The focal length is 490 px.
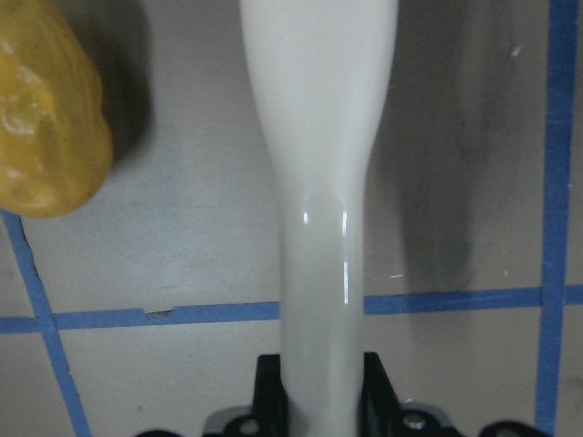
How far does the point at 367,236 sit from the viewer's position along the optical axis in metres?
0.215

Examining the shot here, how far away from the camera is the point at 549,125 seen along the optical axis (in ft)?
0.626

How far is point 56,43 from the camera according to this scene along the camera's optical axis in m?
0.167

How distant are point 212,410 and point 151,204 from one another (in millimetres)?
117

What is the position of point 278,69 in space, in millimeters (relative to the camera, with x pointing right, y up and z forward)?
(-3, 36, 116)

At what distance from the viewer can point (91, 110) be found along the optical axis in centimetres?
17.8

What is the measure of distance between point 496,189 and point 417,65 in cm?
6.1

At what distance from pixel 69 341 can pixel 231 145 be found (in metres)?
0.139

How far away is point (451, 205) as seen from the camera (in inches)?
8.14

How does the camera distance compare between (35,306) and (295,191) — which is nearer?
(295,191)

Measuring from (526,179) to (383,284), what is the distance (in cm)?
7.5

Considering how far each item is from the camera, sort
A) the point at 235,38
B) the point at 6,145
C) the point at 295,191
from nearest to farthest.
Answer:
the point at 295,191
the point at 6,145
the point at 235,38

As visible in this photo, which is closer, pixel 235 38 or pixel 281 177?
pixel 281 177

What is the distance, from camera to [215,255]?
0.741ft

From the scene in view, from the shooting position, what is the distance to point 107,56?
0.650 feet

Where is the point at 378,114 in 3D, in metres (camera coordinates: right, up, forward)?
(0.022, 0.027, 0.125)

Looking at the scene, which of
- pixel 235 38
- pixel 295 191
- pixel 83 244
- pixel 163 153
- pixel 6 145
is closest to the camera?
pixel 295 191

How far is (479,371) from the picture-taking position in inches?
9.24

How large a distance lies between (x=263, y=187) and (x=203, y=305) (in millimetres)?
68

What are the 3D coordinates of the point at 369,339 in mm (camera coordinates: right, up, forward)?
(37, -58, 234)

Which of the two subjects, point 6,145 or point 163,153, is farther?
point 163,153

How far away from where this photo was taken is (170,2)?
0.188m

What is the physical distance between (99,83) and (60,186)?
4.2 centimetres
